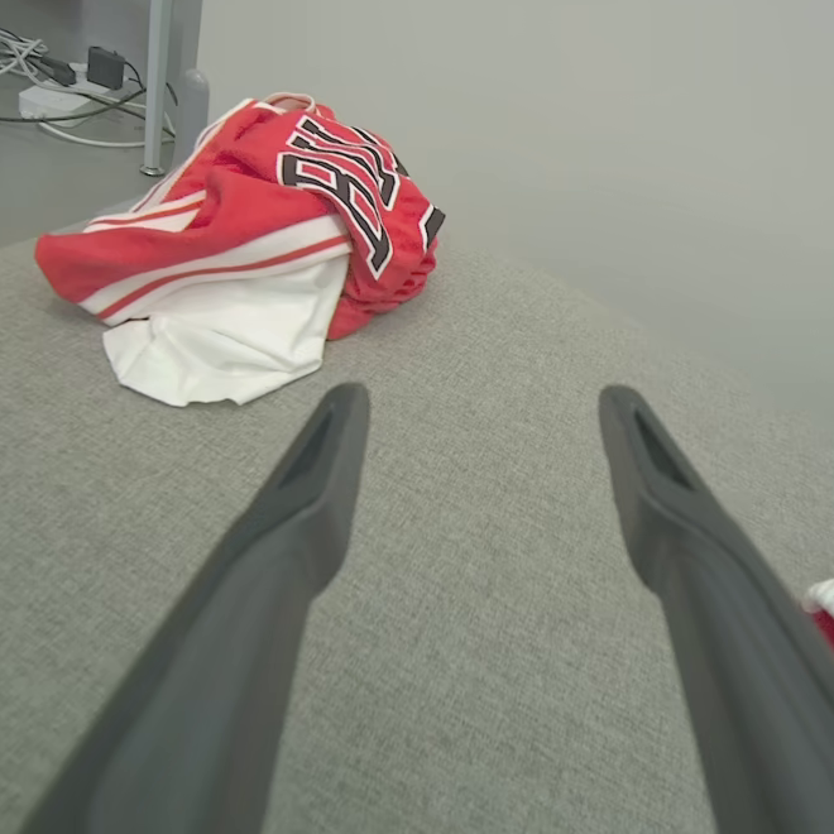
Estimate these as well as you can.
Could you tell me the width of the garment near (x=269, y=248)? About 15.7 cm
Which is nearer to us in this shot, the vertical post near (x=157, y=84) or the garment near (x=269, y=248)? The garment
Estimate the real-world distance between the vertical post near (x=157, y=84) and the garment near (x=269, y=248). About 94.3 cm
